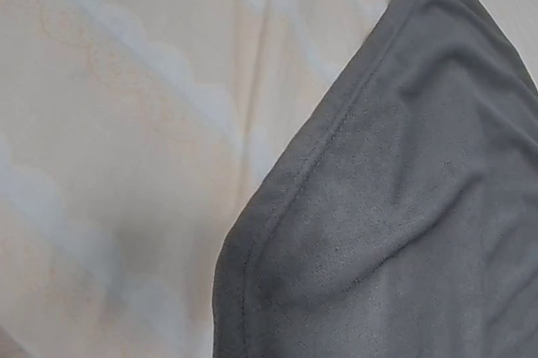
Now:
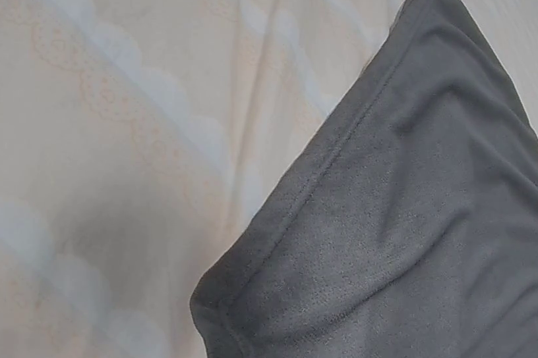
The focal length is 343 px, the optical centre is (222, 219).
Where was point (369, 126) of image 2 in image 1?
[374, 89]
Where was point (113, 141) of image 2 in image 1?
[121, 110]
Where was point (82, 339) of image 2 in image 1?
[97, 305]
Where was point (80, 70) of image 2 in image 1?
[87, 46]
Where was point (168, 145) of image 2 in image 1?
[176, 112]
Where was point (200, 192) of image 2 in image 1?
[209, 156]
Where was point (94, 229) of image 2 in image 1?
[106, 193]
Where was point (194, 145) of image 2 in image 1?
[201, 112]
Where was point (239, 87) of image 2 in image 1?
[242, 57]
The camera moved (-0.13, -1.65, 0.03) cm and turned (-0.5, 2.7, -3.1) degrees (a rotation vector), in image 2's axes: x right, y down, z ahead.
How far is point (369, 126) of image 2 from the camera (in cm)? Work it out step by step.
Same point in image 1: (374, 89)
Lens distortion: too large to triangulate
Estimated depth ≈ 16.7 cm
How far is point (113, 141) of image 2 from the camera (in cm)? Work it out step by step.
Same point in image 1: (121, 110)
Lens distortion: too large to triangulate
Estimated depth ≈ 12.5 cm
